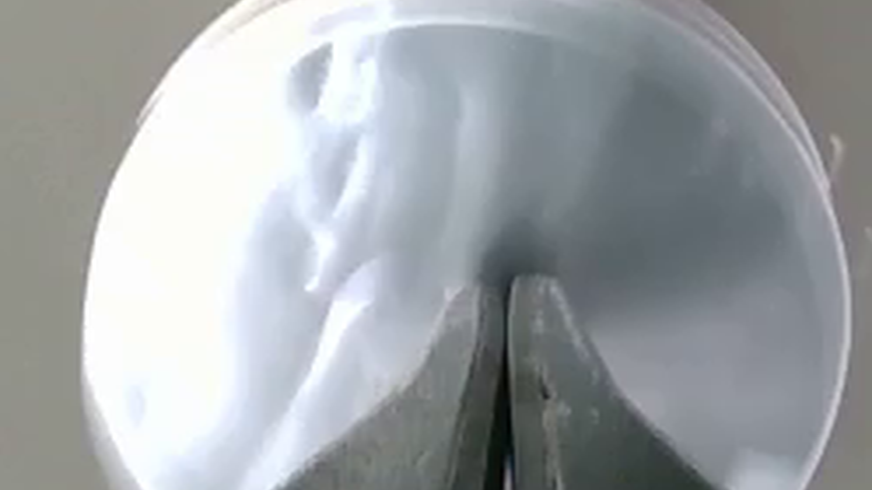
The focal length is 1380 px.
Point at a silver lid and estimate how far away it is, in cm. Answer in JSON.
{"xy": [421, 117], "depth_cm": 14.3}
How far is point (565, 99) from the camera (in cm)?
14.4
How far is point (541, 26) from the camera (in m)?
0.142
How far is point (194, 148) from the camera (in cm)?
14.1
